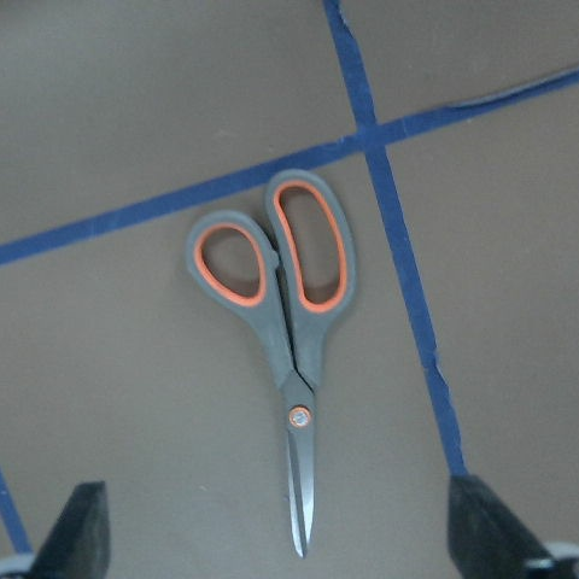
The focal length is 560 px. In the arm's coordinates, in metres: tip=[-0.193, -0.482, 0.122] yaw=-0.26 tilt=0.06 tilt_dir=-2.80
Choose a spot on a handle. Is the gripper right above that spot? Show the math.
Handle: at (311, 319)
Spot straight below the gripper: (271, 373)
Offset right in the picture ≈ 0.019 m
Offset up in the picture ≈ 0.028 m
Picture right, in the arm's axes = (cos(yaw), sin(yaw)) = (cos(-0.26), sin(-0.26)) = (0.966, -0.257)
Picture up, in the arm's axes = (-sin(yaw), cos(yaw)) = (0.257, 0.966)
Move = offset right × picture right + offset up × picture up = 0.019 × (0.966, -0.257) + 0.028 × (0.257, 0.966) = (0.026, 0.022) m
Target = tip + move = (-0.193, -0.482) + (0.026, 0.022) = (-0.167, -0.460) m
Length of the move = √(0.026² + 0.022²) = 0.034 m
Lined up (within 0.02 m)? 0.034 ≥ 0.02, so no
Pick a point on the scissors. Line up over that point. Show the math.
Scissors: at (293, 337)
Spot straight below the gripper: (271, 373)
Offset right in the picture ≈ 0.011 m
Offset up in the picture ≈ 0.018 m
Picture right, in the arm's axes = (cos(yaw), sin(yaw)) = (cos(-0.26), sin(-0.26)) = (0.966, -0.257)
Picture up, in the arm's axes = (-sin(yaw), cos(yaw)) = (0.257, 0.966)
Move = offset right × picture right + offset up × picture up = 0.011 × (0.966, -0.257) + 0.018 × (0.257, 0.966) = (0.015, 0.015) m
Target = tip + move = (-0.193, -0.482) + (0.015, 0.015) = (-0.178, -0.467) m
Length of the move = √(0.015² + 0.015²) = 0.021 m
Lined up already (within 0.02 m)? 0.021 ≥ 0.02, so no
